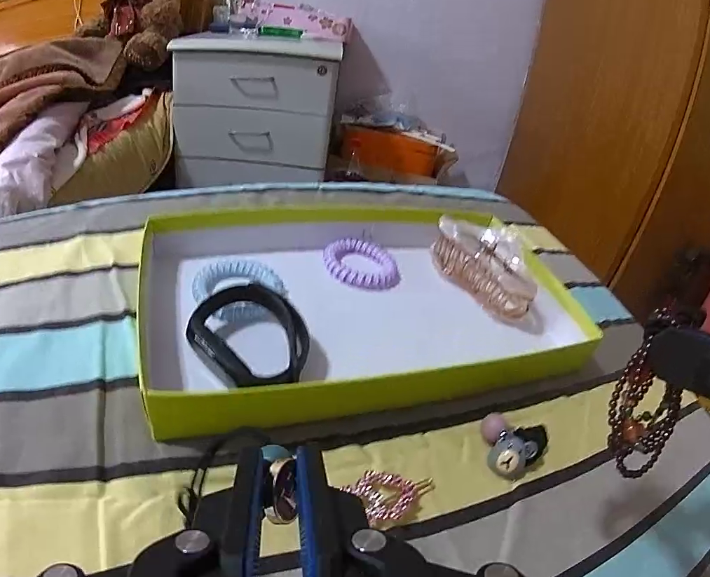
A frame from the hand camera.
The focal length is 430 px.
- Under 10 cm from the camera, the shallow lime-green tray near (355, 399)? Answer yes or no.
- No.
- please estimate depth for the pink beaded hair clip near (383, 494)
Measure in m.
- 0.173 m.
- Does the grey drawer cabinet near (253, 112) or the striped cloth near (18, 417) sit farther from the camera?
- The grey drawer cabinet.
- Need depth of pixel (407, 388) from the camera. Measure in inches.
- 7.9 in.
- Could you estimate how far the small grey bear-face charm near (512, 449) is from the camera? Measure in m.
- 0.193 m.
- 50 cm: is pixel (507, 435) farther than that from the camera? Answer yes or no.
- No.
